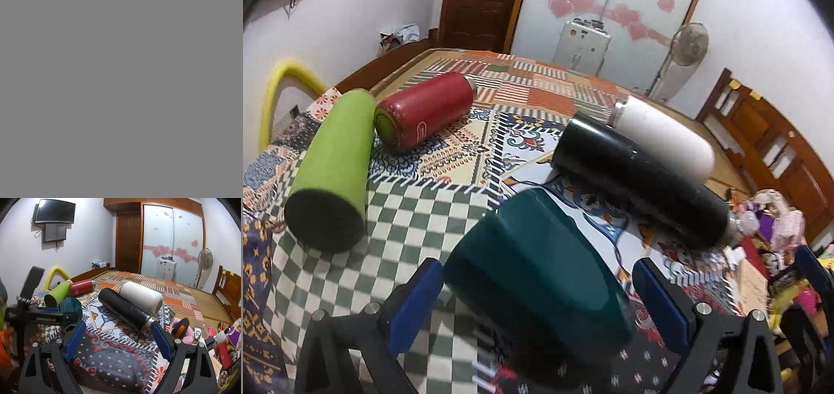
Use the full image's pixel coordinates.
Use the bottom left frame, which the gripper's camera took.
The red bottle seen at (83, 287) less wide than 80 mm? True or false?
true

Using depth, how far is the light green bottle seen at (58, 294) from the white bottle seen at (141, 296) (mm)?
Roughly 306 mm.

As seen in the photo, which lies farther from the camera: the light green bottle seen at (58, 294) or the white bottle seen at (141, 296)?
The light green bottle is further away.

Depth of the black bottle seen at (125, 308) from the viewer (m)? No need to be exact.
Maybe 0.24 m.

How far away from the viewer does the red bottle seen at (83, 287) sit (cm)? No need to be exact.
Maybe 40 cm.

